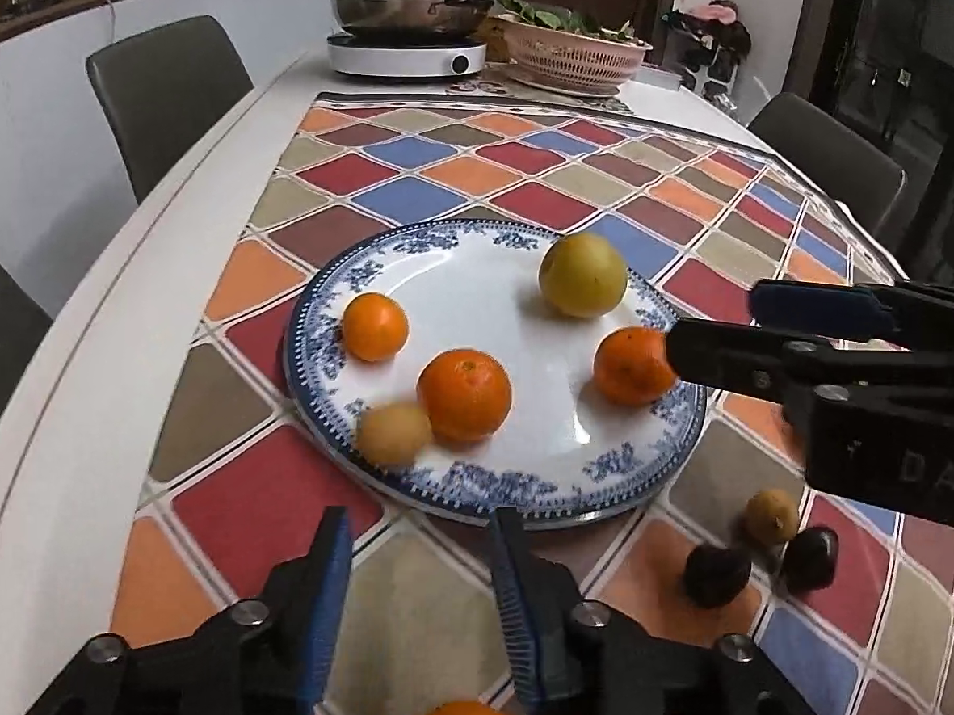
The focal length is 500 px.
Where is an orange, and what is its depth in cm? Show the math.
Pixel: (464, 388)
Edge pixels: (447, 350), (485, 436)
Size in pixels = √((485 − 447)² + (436 − 350)²) = 94 px
Actual size ≈ 3.8 cm
Depth = focal length × actual size / size in pixels = 500 × 3.8 / 94 = 20.2 cm
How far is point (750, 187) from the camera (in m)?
0.466
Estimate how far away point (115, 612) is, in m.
0.158
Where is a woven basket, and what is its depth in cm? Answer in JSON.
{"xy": [567, 60], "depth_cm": 56.4}
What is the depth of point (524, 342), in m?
0.260
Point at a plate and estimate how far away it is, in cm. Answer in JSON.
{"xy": [571, 457], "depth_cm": 20.8}
